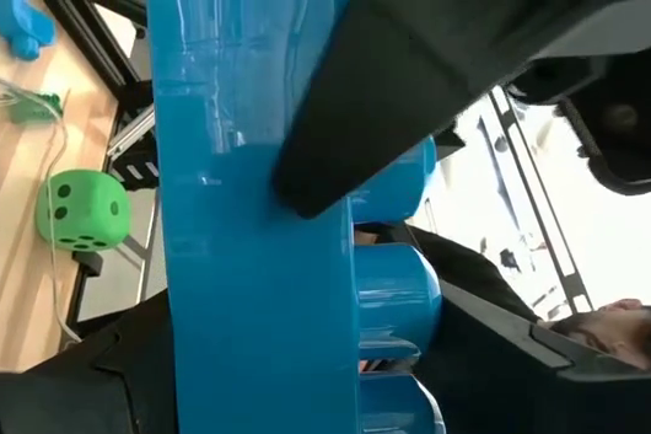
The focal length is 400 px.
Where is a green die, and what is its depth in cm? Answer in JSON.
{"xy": [90, 209], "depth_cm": 45.6}
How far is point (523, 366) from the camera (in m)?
0.063
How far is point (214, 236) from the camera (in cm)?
8.1
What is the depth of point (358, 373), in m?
0.084
